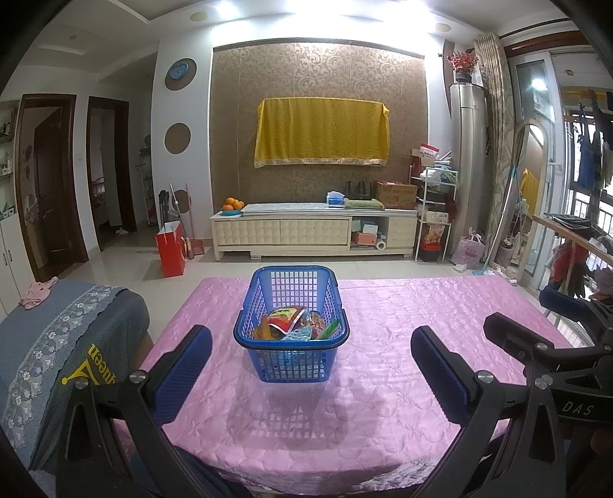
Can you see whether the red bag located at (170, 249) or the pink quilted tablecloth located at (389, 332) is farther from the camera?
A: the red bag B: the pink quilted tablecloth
A
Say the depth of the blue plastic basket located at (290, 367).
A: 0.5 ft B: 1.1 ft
B
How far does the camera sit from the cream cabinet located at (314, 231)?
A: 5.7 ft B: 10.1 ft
A
